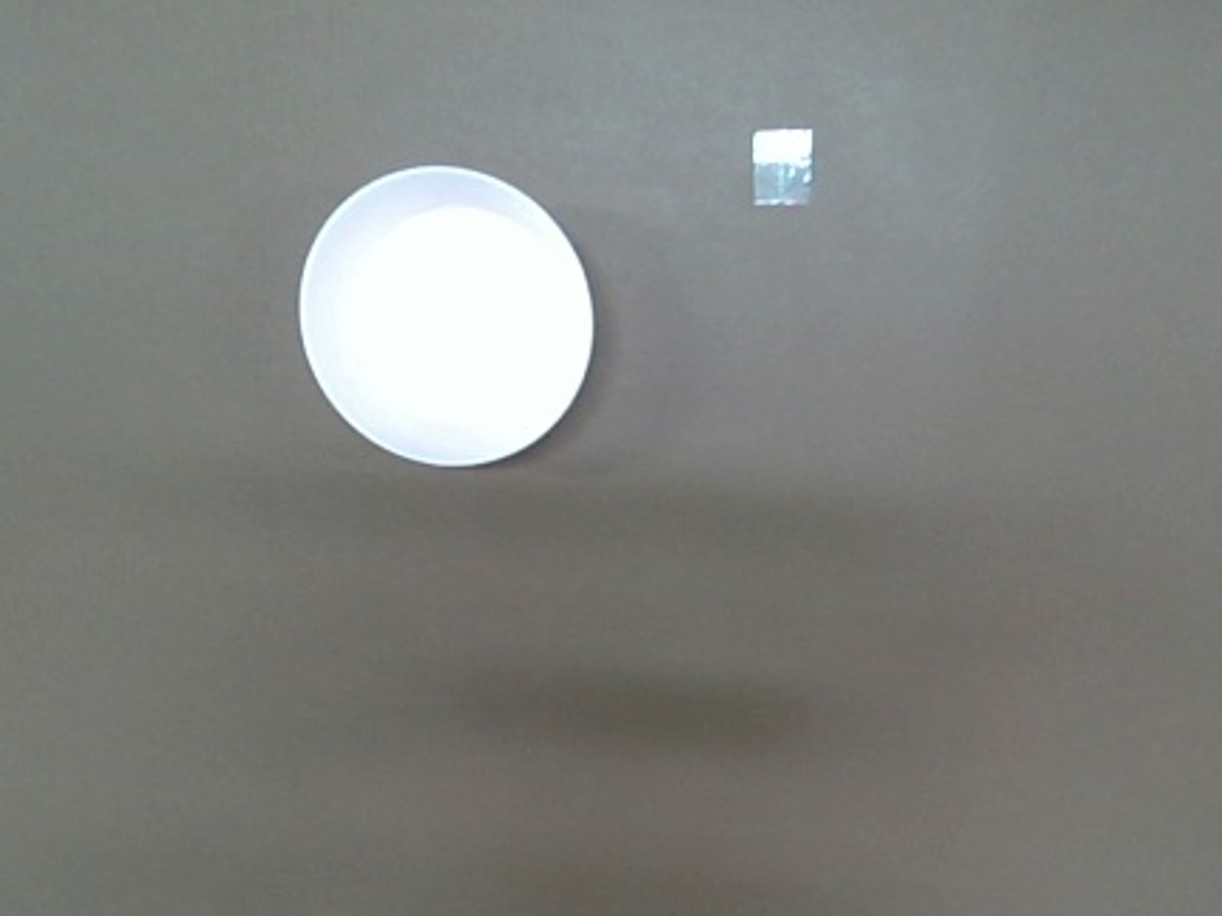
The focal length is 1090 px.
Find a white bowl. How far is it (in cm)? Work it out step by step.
Location: (445, 304)
Opposite edges: (446, 167), (446, 465)
Apparent size = 465 - 167 = 298 px
True size: about 12.7 cm
Depth = focal length * true size / apparent size = 1090 * 12.7 / 298 = 46.5 cm
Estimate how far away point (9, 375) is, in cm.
49.3
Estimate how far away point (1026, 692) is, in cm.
54.4
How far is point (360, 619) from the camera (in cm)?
53.1
